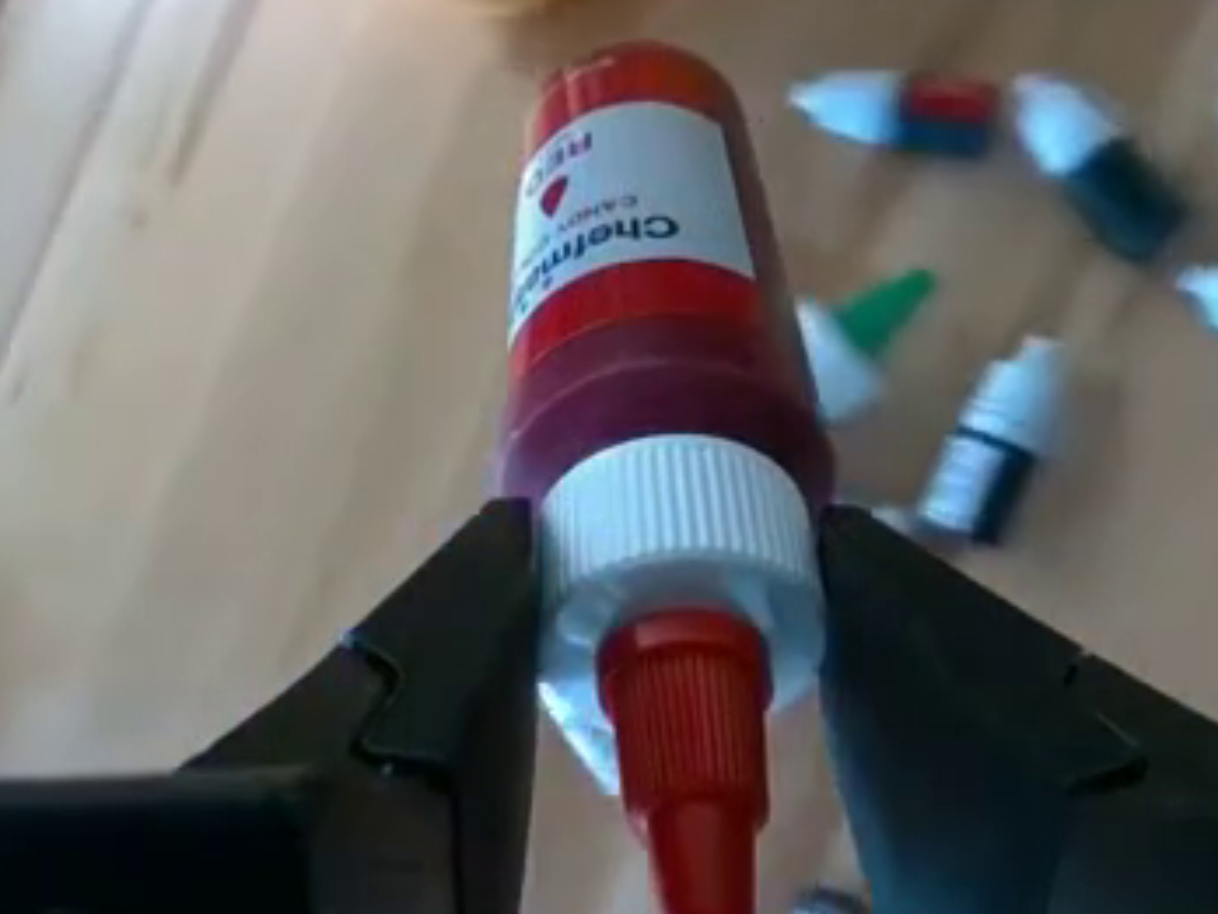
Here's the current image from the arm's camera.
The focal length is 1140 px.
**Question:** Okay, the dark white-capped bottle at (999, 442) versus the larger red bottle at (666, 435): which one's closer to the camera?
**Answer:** the larger red bottle

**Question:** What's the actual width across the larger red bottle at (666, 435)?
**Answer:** 3 centimeters

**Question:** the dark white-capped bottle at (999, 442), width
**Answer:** 2 centimeters

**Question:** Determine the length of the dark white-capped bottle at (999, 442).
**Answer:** 5 centimeters

